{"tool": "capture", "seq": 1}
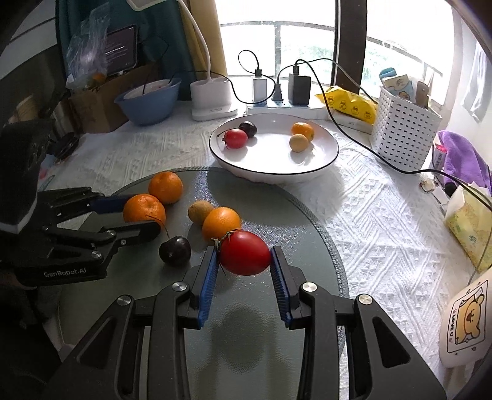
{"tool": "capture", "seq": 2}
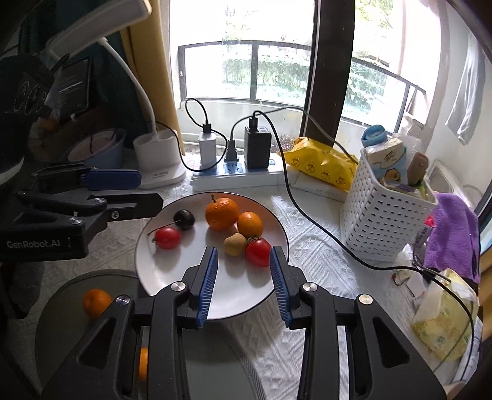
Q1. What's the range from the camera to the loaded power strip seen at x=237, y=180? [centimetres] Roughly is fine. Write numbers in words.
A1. Thirty-one centimetres.

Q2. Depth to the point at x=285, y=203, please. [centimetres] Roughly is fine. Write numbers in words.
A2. Twenty-nine centimetres.

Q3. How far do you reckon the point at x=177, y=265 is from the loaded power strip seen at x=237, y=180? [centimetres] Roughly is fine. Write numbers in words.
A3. Seventeen centimetres.

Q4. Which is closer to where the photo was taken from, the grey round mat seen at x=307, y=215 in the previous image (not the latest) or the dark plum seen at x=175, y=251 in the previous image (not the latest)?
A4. The dark plum.

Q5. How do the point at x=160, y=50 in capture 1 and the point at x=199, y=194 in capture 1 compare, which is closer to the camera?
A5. The point at x=199, y=194 in capture 1.

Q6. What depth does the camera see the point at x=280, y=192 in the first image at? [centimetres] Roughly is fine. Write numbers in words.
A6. Twenty-one centimetres.

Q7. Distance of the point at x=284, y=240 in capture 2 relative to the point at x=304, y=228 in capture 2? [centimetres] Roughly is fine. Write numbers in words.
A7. Six centimetres.

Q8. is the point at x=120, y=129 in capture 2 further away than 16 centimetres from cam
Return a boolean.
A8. True

